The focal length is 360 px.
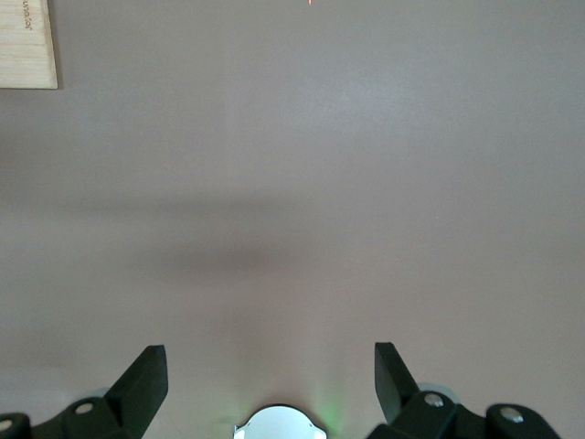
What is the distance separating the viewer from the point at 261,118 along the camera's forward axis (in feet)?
1.918

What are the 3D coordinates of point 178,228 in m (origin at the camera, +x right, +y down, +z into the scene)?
(-0.207, 0.013, 0.630)

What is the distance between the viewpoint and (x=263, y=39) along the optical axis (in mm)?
557

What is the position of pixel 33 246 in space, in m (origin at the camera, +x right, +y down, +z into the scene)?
(-0.479, 0.047, 0.642)

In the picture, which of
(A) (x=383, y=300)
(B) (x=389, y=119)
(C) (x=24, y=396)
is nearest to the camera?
(B) (x=389, y=119)

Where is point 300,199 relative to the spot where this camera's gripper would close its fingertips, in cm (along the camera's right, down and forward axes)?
(2.1, -9.6, 45.1)

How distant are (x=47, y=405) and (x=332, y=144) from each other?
0.775m

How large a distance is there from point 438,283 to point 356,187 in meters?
0.235

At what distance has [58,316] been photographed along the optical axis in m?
0.674

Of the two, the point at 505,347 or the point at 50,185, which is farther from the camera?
the point at 505,347

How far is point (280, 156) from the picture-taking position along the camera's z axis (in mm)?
598

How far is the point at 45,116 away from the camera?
0.589 meters

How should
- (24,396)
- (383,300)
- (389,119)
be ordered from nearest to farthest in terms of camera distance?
(389,119) < (383,300) < (24,396)

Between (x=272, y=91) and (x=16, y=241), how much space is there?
53.8 centimetres

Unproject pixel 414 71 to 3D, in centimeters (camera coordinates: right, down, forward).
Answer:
(19.2, -23.9, 56.4)

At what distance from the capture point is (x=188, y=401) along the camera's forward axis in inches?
28.00

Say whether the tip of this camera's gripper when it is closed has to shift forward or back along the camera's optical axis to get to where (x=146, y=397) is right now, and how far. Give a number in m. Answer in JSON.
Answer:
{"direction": "back", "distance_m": 0.035}

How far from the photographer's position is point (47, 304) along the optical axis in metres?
0.668

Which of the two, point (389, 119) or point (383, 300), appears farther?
point (383, 300)

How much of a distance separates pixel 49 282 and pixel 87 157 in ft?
0.827

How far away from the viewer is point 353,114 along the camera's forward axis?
0.581 meters

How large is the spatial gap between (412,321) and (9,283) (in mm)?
762

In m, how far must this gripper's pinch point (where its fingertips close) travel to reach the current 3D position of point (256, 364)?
0.574

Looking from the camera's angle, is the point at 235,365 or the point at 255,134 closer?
the point at 255,134

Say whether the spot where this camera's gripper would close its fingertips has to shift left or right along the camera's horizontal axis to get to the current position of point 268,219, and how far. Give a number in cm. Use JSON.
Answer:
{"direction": "left", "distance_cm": 3.6}

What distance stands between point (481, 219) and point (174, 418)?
0.714 meters

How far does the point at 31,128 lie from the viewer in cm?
59.4
